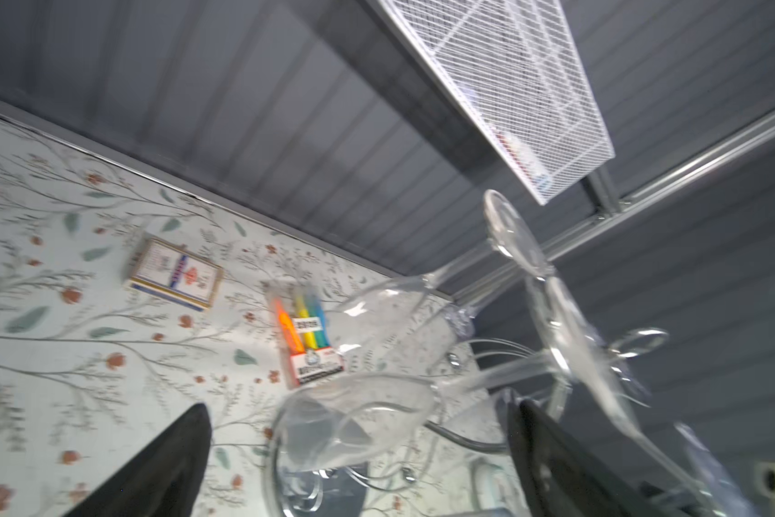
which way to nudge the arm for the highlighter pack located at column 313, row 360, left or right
left
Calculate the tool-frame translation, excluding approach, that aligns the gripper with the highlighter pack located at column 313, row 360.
left 64 mm, down 246 mm
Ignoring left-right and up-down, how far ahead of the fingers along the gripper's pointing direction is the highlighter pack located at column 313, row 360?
260 mm
